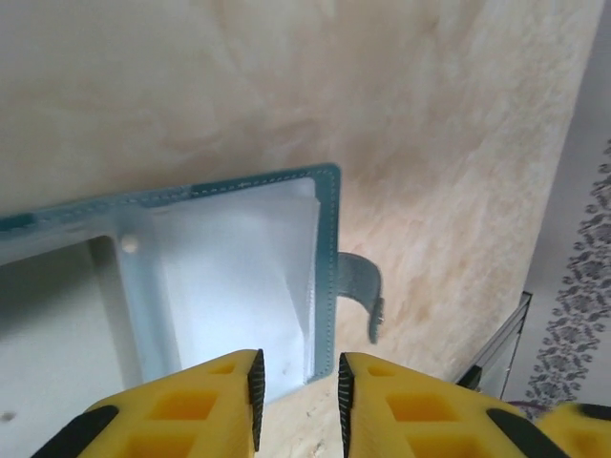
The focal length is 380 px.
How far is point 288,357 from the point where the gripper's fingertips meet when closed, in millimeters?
94

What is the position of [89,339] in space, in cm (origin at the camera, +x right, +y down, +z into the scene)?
(-6.6, 3.4, 11.8)

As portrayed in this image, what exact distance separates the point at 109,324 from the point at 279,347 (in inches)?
3.16

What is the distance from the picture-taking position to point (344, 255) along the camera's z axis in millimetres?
194

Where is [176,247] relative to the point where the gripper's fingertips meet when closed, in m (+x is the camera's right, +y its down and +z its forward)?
(-0.043, -0.029, 0.034)

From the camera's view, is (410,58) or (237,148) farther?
(410,58)

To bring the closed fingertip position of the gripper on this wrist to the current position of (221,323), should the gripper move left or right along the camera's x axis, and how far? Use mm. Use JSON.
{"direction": "left", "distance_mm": 32}

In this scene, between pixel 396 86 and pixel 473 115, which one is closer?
pixel 396 86

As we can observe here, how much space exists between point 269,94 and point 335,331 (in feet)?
0.459

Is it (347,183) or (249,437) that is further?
(347,183)

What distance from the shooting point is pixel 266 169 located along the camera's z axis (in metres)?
0.148

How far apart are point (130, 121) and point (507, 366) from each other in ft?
2.413

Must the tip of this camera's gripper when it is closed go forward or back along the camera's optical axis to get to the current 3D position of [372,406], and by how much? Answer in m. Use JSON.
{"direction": "back", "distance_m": 0.030}

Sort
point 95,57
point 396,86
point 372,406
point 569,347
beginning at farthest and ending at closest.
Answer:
point 569,347
point 396,86
point 95,57
point 372,406

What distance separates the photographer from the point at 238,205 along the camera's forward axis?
14.1 centimetres

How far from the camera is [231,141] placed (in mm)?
133

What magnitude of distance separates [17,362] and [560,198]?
647 millimetres

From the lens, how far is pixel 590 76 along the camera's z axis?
0.484 meters

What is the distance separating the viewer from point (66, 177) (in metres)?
0.100

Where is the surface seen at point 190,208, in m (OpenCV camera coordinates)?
(-0.037, -0.008, 0.128)

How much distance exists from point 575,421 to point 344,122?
13.8cm

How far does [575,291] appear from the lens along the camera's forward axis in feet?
1.873

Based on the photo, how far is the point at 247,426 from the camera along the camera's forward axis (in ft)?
0.236

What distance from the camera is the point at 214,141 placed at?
12.9cm

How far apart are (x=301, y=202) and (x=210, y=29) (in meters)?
0.075

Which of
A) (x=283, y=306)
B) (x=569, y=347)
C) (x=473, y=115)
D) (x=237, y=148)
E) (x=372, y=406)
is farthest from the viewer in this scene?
(x=569, y=347)

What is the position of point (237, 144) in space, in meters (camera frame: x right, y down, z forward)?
(-0.022, -0.032, 0.135)
